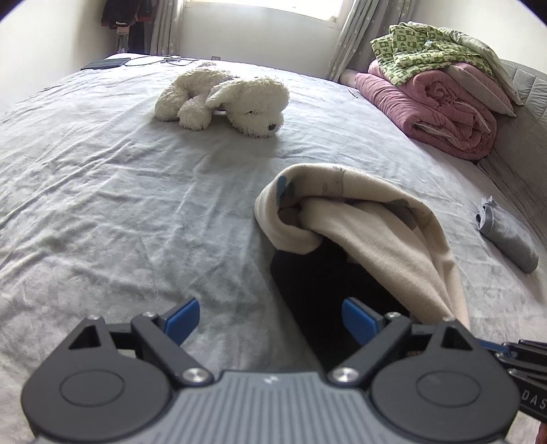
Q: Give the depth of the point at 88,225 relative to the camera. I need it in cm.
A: around 23.1 cm
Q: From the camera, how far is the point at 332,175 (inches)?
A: around 7.9 in
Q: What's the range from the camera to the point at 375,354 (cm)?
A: around 6.8 cm
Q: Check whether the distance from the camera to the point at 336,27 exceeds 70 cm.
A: yes
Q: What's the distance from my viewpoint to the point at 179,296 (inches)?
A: around 8.2 in
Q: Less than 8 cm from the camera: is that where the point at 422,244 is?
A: no
